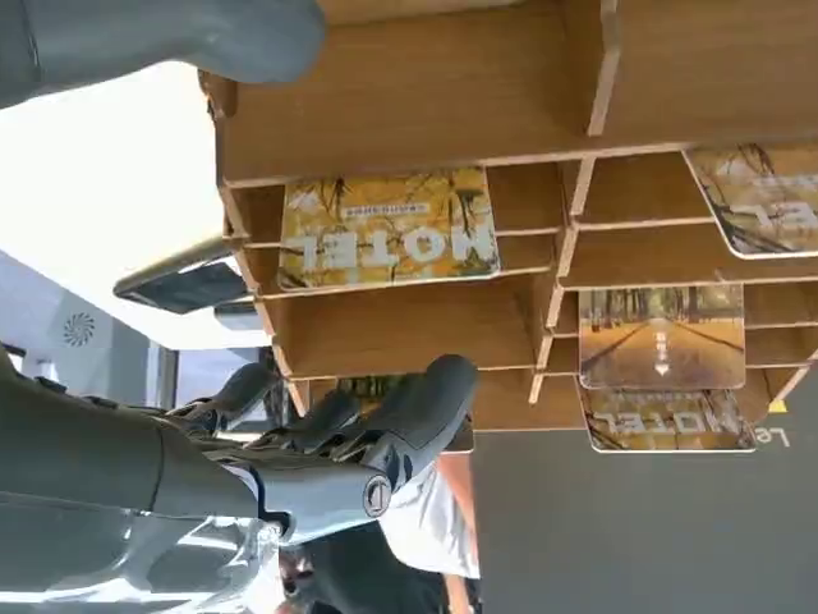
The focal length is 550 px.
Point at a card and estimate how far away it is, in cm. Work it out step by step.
Pixel: (660, 333)
Endpoints: (579, 341), (744, 336)
Apparent size = sqrt((744 - 579)^2 + (341 - 336)^2) = 165 px
True size: about 5.6 cm
Distance from the camera = focal length * true size / apparent size = 550 * 5.6 / 165 = 18.7 cm
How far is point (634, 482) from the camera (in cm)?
34.7
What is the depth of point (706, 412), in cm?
20.3
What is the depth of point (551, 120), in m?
0.148
